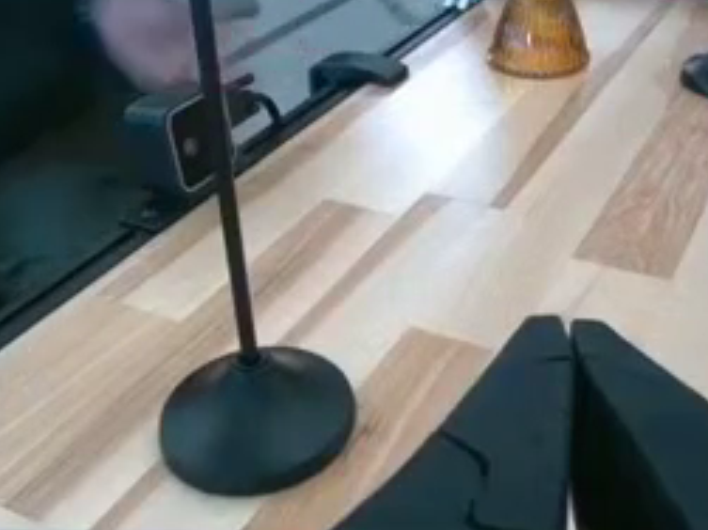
**The spot at pixel (9, 517) and the spot at pixel (413, 102): which of them is farther from the lens?
[a] the spot at pixel (9, 517)
[b] the spot at pixel (413, 102)**
b

**Depth estimate for the spot at pixel (413, 170), please.
[a] 19in
[b] 14in
[c] 27in**
a

**farther from camera: the spot at pixel (503, 367) or the spot at pixel (667, 40)?
[a] the spot at pixel (667, 40)
[b] the spot at pixel (503, 367)**
a

